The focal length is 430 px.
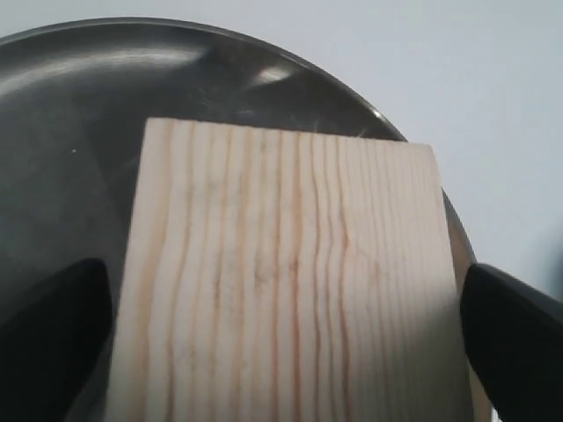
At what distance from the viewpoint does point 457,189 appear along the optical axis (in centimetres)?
21.5

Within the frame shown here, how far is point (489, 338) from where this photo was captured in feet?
0.35

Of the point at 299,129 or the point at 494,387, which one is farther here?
the point at 299,129

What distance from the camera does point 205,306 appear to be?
0.311ft

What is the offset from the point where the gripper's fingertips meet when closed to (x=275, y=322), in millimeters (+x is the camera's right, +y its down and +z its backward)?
(-3, -5, 23)

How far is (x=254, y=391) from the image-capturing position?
91 mm

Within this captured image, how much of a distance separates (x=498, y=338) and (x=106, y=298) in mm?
100

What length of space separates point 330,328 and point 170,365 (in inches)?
1.39

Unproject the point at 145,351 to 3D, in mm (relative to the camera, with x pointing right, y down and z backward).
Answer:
(-28, 32, -89)

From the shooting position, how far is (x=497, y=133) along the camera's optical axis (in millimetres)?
232

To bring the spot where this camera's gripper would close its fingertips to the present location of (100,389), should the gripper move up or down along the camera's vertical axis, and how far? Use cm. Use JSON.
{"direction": "down", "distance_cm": 3.5}

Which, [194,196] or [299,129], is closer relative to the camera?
[194,196]

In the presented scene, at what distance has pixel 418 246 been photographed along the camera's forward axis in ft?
0.37

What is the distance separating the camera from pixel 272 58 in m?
0.22

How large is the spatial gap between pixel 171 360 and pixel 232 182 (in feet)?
0.14

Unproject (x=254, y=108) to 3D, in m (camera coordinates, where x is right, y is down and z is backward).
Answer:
(-0.013, -0.041, -0.209)

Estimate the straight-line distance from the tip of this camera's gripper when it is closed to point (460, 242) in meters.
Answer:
0.10

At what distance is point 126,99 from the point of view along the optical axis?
19.5cm

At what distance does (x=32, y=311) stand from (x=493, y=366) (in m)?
0.10

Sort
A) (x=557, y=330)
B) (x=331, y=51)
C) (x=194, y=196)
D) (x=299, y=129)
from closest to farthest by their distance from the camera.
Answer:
(x=557, y=330), (x=194, y=196), (x=299, y=129), (x=331, y=51)

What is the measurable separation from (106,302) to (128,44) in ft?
0.42

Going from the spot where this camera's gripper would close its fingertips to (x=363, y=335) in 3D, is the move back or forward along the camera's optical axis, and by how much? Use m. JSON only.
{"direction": "back", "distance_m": 0.020}

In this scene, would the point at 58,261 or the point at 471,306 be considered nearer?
the point at 471,306

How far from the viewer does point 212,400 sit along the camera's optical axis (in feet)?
0.29

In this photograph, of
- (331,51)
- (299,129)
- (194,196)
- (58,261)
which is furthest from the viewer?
(331,51)

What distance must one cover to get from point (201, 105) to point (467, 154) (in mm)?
136

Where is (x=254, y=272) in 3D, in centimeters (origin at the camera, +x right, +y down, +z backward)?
(-0.6, 1.8, -10.0)
